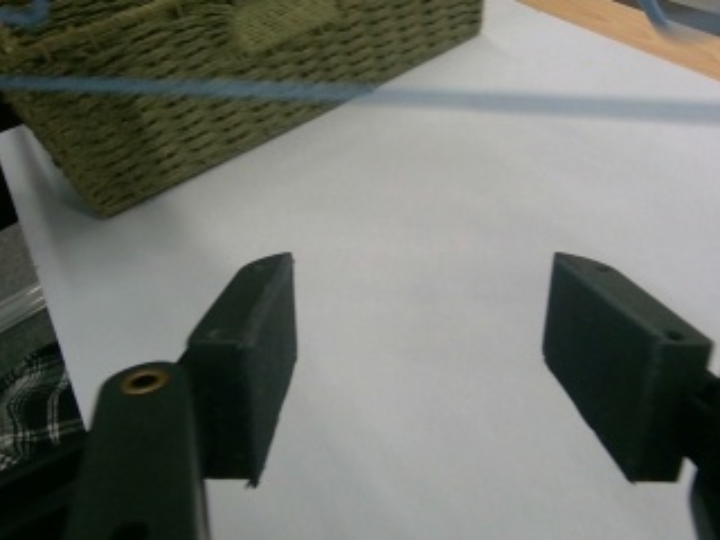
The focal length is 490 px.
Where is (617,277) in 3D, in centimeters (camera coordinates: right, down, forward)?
(4.8, 0.1, 8.9)

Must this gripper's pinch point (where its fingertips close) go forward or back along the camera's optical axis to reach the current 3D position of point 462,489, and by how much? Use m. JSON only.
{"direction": "forward", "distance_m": 0.110}

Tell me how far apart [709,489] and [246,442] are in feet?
0.218

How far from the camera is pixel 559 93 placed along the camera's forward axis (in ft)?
1.271

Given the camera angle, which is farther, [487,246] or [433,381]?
[487,246]

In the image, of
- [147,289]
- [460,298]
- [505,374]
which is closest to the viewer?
[505,374]

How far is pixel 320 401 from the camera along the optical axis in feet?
0.846

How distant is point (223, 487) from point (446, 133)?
285 mm

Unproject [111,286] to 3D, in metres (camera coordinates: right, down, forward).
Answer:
(-0.164, 0.011, 0.328)

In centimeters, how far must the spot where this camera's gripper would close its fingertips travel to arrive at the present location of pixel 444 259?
19.5

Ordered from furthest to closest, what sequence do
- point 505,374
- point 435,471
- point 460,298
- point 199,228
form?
point 199,228 → point 460,298 → point 505,374 → point 435,471

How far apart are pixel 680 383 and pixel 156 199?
373 mm

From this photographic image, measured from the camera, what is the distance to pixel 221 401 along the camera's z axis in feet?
0.241

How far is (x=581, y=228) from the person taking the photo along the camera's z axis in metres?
0.302

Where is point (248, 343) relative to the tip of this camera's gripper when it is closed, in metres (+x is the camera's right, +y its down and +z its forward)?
(-0.029, 0.004, -0.039)

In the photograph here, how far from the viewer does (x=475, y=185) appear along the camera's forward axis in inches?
13.29

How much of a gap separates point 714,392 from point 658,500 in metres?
0.180

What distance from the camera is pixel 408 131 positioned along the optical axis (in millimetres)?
383

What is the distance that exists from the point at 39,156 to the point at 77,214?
3.84 inches

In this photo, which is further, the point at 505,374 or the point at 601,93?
the point at 601,93

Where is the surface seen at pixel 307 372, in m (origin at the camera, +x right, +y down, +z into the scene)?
(-0.029, 0.056, 0.270)

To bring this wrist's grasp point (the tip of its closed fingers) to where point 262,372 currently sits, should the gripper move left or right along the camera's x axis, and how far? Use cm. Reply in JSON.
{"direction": "left", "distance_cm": 2.8}

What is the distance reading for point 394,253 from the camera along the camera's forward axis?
1.023ft

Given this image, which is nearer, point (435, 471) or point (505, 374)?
point (435, 471)

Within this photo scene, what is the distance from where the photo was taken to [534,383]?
0.247m

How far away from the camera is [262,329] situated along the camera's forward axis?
79mm

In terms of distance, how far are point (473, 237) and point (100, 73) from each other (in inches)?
10.15
